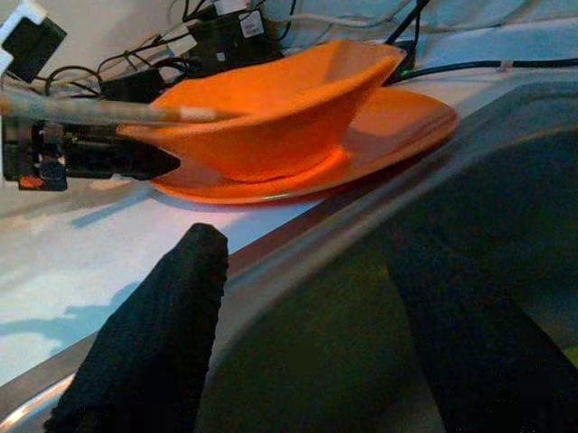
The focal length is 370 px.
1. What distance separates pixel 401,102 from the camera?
Approximately 0.287 m.
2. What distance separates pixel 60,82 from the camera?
Approximately 0.621 m.
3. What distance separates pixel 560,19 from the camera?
Approximately 0.311 m.
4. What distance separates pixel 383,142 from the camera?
Approximately 0.254 m.
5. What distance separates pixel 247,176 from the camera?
Approximately 0.222 m.
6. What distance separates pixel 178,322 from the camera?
Approximately 0.068 m.
